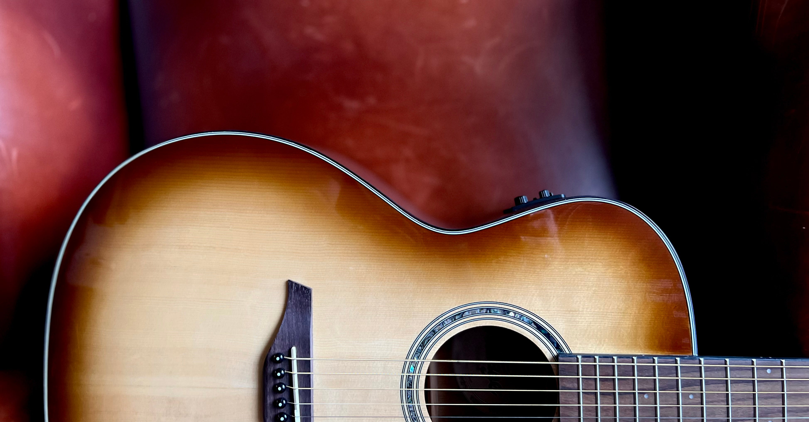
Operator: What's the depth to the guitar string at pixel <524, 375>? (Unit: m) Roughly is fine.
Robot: 0.40
